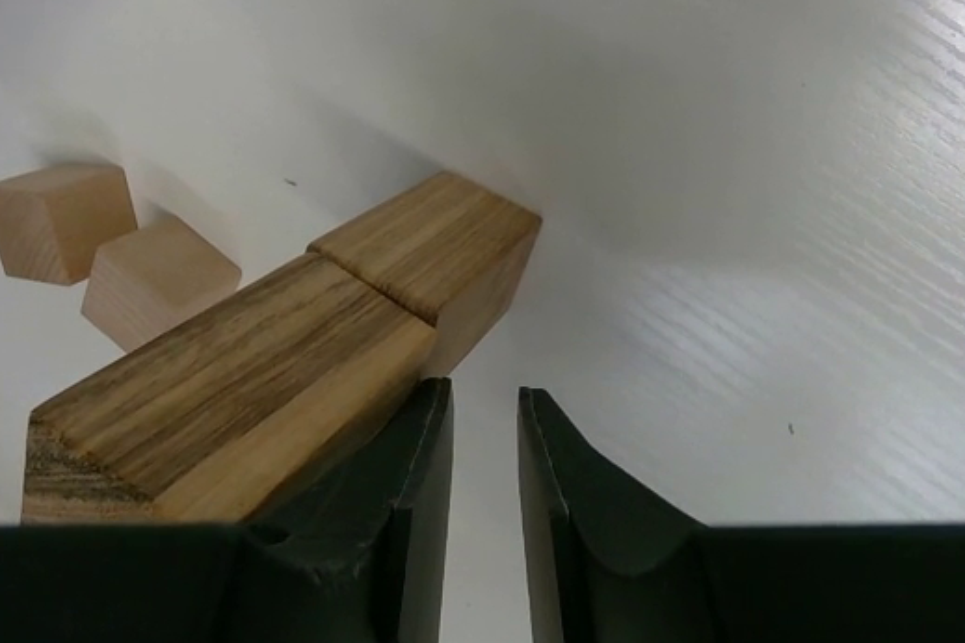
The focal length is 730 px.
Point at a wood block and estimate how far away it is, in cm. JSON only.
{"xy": [52, 216], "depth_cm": 21.3}
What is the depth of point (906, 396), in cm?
16.4
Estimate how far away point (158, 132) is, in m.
0.220
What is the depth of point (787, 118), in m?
0.151
